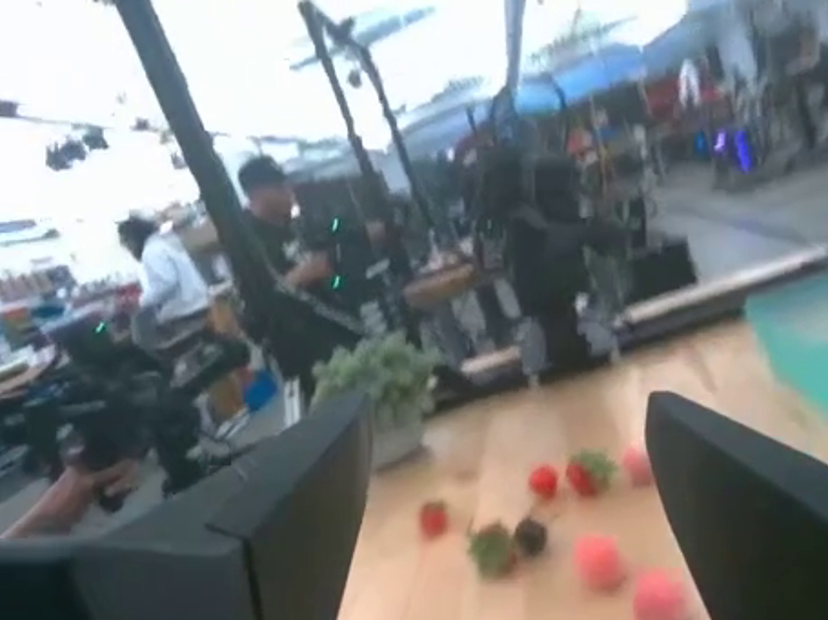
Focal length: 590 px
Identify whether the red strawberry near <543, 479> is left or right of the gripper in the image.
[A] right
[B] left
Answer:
A
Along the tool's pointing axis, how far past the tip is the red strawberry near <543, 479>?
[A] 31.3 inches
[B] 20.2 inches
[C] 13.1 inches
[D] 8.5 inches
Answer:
C
